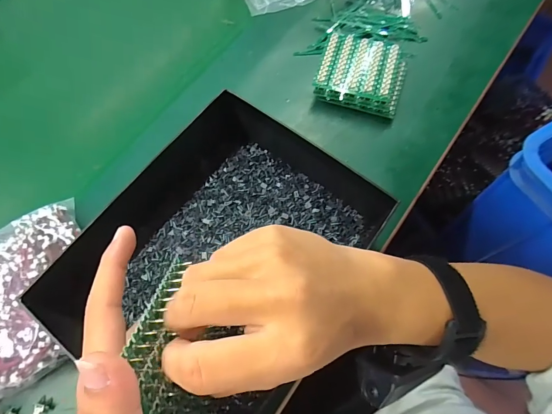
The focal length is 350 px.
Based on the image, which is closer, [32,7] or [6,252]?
[6,252]

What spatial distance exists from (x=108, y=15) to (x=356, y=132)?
0.53 meters

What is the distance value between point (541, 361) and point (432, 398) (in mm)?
212

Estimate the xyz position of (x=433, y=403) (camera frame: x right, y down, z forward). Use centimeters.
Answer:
(18.9, 23.6, 41.5)

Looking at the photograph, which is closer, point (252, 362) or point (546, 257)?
point (252, 362)

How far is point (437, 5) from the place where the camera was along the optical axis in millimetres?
466

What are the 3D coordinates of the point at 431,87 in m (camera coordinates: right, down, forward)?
(0.189, -0.146, 0.420)

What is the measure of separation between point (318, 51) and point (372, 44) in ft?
0.23

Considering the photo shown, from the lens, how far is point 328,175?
33.7cm

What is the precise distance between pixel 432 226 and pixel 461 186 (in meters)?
0.11

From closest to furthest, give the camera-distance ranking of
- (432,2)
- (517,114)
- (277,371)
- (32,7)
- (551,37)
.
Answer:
(277,371) → (432,2) → (32,7) → (517,114) → (551,37)

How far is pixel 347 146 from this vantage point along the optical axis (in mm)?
391

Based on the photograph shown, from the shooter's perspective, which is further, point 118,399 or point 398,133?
point 398,133

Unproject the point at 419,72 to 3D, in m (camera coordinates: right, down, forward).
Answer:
(0.177, -0.166, 0.426)

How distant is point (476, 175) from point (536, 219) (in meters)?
0.29

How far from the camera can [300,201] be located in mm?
327

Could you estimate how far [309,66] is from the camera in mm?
442

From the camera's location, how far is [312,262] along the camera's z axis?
169 millimetres

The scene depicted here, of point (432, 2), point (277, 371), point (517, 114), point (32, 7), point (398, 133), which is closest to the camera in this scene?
point (277, 371)

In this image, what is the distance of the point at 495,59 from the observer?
0.43 meters

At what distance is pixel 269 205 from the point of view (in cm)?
32.3

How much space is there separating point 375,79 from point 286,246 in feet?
0.98

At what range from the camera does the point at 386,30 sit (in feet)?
1.49
